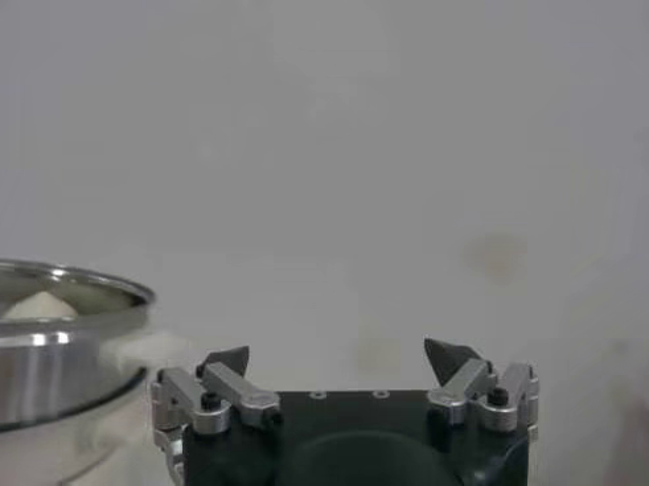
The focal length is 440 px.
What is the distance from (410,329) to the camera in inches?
25.68

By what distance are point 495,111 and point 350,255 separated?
298 millimetres

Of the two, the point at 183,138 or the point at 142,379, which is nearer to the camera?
the point at 142,379

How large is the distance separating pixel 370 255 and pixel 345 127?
7.77 inches

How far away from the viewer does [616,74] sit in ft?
2.04

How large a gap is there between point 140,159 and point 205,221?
0.15 m

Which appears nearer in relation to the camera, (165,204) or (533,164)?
(533,164)

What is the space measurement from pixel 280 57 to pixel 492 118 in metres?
0.33

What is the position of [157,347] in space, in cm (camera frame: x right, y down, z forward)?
(-13.8, 8.7, 35.7)

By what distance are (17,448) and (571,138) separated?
718 mm

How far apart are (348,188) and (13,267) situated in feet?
1.46

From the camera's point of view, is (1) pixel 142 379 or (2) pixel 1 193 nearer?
(1) pixel 142 379

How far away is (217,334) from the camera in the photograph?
0.69 metres

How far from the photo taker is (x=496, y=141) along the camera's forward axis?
639 mm

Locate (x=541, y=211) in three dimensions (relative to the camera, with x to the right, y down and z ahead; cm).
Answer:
(31.3, -4.5, 63.1)

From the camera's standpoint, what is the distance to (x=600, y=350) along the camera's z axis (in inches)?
24.51

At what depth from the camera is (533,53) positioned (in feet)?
2.08

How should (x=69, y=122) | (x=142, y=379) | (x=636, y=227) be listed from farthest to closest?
1. (x=69, y=122)
2. (x=636, y=227)
3. (x=142, y=379)

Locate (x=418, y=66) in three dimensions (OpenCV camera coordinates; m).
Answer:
(0.139, -0.261, 0.649)

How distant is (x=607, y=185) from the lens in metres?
0.62

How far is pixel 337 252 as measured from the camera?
0.66 m

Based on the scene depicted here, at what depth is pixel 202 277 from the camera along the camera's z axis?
0.69m

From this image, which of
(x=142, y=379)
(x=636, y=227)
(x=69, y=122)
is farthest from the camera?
(x=69, y=122)
